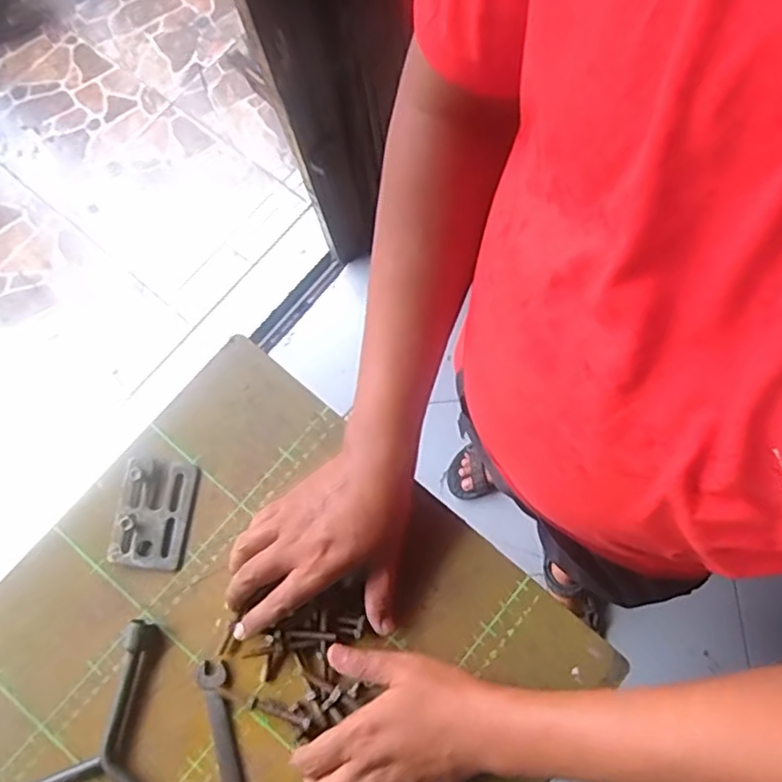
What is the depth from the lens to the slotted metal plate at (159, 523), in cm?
47.4
